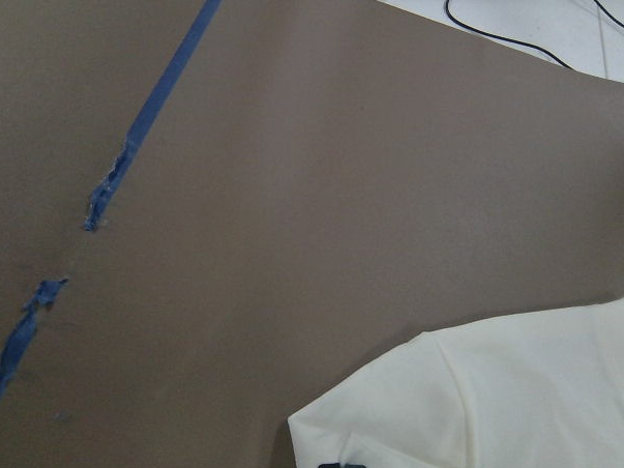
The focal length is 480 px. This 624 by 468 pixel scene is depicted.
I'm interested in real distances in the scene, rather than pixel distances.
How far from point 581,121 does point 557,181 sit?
7.0cm

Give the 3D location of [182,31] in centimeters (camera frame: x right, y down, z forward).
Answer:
(-8.6, -13.4, 31.8)

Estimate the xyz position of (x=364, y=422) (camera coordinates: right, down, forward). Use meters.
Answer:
(0.024, 0.088, 0.223)

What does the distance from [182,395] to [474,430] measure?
139 mm

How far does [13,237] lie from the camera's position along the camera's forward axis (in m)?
0.23

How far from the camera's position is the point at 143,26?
1.027 feet

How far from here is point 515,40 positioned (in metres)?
0.57

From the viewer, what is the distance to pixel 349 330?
245 mm

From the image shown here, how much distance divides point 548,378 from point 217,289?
180mm

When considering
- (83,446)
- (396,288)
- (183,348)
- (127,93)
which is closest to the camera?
(83,446)

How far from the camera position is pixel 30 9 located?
0.30m

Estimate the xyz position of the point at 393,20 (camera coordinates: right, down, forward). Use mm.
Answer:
(63, -164, 371)

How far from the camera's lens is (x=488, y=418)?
23.8 centimetres

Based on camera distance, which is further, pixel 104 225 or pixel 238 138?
pixel 238 138

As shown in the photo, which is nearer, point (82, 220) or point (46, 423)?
point (46, 423)

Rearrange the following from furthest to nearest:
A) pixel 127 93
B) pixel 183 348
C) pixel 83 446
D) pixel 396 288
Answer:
1. pixel 127 93
2. pixel 396 288
3. pixel 183 348
4. pixel 83 446

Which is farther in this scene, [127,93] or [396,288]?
[127,93]

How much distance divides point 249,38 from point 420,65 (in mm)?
125

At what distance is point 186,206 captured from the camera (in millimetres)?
258

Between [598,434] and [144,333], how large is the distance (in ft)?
0.76

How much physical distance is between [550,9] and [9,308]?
682mm

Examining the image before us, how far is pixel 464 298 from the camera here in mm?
268

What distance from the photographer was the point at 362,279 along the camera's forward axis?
0.26 metres
